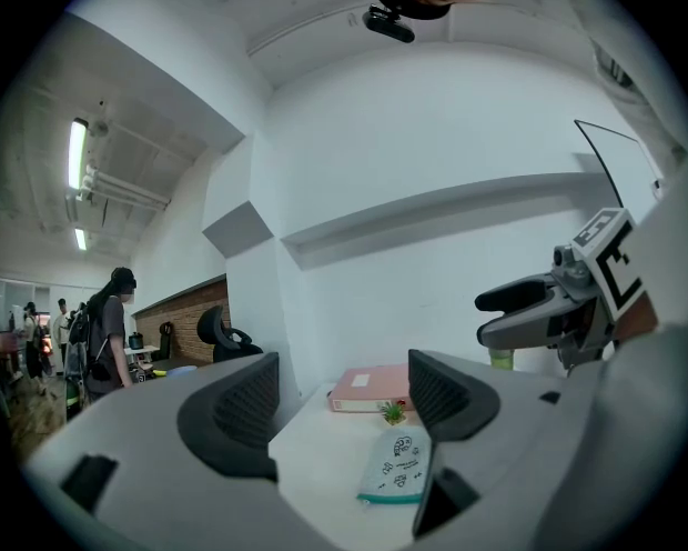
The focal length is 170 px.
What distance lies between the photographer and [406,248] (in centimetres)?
74.1

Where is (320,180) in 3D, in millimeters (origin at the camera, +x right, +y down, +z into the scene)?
(-116, -454, 731)

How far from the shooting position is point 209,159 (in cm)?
130.7

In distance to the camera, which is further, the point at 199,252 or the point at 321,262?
the point at 199,252

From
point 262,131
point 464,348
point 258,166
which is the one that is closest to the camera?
point 464,348

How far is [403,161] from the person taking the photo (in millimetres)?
606

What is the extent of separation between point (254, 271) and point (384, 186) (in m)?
0.732

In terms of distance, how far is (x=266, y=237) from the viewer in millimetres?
768

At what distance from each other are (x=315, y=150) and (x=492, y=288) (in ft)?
3.612

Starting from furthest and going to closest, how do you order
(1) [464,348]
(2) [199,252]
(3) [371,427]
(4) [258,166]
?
(2) [199,252] > (4) [258,166] > (1) [464,348] > (3) [371,427]

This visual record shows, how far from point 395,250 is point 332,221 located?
0.320m

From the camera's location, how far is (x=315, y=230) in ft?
2.537

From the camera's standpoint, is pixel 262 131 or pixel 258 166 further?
pixel 262 131

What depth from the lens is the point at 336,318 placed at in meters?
0.828

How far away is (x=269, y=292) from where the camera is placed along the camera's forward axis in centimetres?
75.3

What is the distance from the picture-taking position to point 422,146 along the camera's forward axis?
1.912 feet

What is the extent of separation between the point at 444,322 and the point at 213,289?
1.672 metres

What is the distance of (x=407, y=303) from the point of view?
723 millimetres

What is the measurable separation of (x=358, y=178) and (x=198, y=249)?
1397 mm

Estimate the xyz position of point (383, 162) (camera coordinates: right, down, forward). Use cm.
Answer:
(17.0, -49.3, 63.6)

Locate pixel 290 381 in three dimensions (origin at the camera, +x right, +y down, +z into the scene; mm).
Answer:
(-249, 489, 681)

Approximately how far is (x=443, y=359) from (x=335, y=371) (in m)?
0.876

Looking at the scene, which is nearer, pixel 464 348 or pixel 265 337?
pixel 464 348
